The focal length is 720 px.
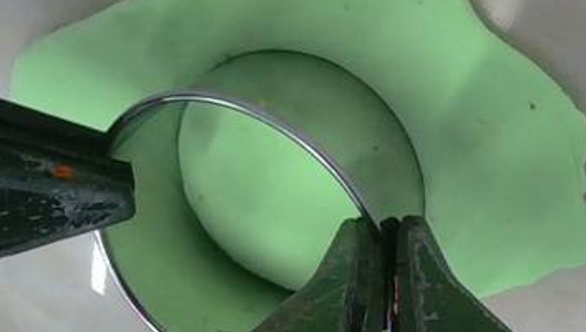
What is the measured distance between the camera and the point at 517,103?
0.469ft

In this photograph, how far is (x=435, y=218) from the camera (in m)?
0.163

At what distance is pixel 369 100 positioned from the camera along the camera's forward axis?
0.155 m

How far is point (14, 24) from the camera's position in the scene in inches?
7.78

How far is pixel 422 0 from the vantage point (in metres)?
0.142

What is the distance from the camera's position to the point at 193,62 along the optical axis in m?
0.170

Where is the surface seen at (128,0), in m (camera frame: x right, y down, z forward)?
(-0.038, -0.039, 0.175)

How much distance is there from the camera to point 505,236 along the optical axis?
158mm

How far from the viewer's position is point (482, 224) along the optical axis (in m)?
0.159

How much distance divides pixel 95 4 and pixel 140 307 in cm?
7.4

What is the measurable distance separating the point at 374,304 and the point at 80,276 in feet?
0.508

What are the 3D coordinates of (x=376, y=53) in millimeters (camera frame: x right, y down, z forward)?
(18, -24, 151)

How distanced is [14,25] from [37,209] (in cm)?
7.3

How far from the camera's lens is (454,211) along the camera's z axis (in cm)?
16.0

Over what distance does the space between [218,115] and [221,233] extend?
0.032 meters

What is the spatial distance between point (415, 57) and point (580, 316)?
0.073 metres

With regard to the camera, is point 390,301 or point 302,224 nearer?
point 390,301

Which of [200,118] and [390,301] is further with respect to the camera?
[200,118]

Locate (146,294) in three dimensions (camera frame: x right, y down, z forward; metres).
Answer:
(-0.032, 0.029, 0.169)

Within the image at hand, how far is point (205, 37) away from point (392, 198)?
0.189 ft
